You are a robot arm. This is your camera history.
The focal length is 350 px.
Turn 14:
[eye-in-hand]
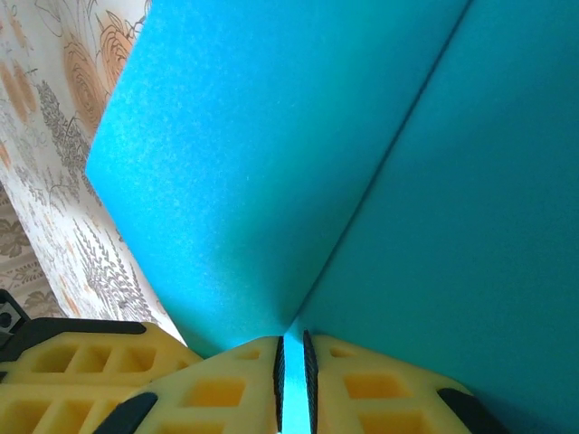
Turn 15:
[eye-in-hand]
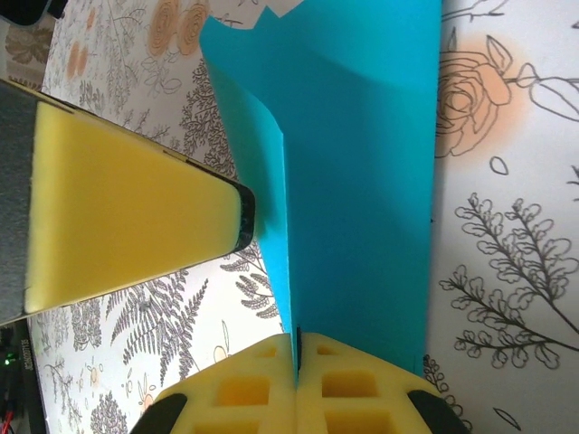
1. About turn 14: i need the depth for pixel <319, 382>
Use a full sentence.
Along the camera's viewing axis, pixel <319, 382> is 68 mm out.
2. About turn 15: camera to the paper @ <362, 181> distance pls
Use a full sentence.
From the lens, the paper @ <362, 181> is about 92 mm away.
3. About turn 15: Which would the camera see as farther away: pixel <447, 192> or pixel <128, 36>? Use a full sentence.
Between pixel <447, 192> and pixel <128, 36>, the more distant from the lens is pixel <128, 36>.
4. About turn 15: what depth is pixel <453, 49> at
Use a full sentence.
Along the camera's viewing axis, pixel <453, 49> is 84 mm out.
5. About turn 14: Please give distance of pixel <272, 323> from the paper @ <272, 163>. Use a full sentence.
Taking depth into account, pixel <272, 323> and the paper @ <272, 163> are 47 mm apart.
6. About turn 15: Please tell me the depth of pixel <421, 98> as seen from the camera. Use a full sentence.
The z-distance from the camera to pixel <421, 98> is 84 mm.
